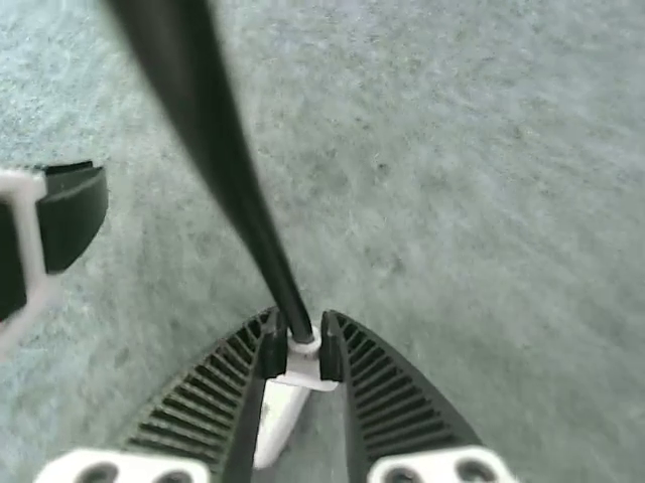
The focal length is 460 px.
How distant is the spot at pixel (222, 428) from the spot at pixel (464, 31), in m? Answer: approximately 0.251 metres
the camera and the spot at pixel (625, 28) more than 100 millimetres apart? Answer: yes
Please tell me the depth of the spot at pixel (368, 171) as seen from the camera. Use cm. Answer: approximately 23.4 centimetres
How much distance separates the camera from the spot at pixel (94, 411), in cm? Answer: approximately 20.9 centimetres
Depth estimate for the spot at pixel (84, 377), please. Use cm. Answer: approximately 21.5 centimetres
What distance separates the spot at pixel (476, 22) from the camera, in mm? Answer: approximately 260 millimetres
